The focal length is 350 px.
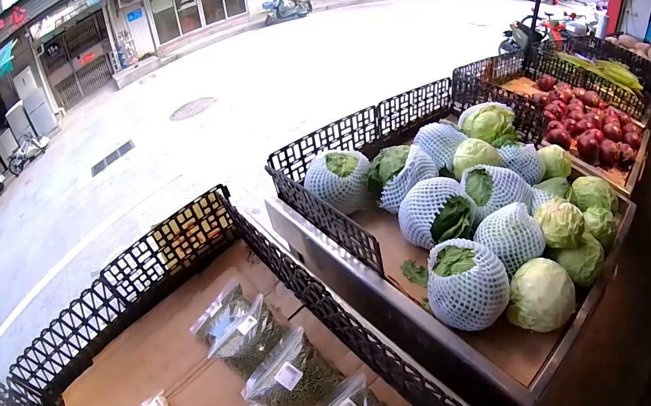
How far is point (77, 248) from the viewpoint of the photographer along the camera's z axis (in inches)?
88.07

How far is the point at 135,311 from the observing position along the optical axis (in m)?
0.678

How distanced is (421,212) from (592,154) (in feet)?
2.512

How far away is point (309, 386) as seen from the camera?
464mm

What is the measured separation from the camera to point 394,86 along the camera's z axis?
11.465 feet

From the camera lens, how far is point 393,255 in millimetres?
767

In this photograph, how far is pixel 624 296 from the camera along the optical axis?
1.098 metres

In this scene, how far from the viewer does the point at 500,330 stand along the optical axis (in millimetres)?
570

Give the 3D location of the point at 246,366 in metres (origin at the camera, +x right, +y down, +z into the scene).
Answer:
(-0.138, 0.257, 0.511)

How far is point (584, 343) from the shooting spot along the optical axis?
101.2cm

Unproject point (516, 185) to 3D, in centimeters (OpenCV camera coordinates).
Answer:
(43.5, -5.7, 71.7)

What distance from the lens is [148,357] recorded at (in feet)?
1.981

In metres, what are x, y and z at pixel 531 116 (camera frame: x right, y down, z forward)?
(0.632, -0.311, 0.950)

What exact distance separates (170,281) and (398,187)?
57.0 cm
